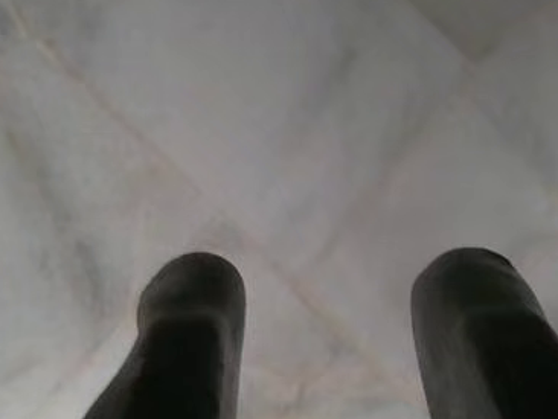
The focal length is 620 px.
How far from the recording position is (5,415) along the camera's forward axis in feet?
2.169

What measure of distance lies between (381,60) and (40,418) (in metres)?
0.516

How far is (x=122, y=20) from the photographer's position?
651 millimetres

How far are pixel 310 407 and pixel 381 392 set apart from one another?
0.075 metres

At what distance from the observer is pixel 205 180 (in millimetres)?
638

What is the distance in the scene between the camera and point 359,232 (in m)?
0.627

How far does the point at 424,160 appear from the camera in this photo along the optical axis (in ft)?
2.039

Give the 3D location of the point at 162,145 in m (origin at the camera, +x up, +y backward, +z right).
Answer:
(0.064, -0.643, -0.118)

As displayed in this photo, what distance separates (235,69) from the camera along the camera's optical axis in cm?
63.8

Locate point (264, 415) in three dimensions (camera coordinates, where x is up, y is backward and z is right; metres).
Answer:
(-0.214, -0.635, -0.015)

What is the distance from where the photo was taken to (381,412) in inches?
24.63

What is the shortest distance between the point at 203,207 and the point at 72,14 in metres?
0.240

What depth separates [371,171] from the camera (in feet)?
2.052

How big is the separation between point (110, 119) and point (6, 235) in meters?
0.166

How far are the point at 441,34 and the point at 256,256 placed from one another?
0.936ft

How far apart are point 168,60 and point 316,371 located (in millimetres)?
350

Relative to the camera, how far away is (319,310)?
2.067ft

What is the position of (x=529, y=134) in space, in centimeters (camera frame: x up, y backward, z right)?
(7.2, -61.2, 24.5)
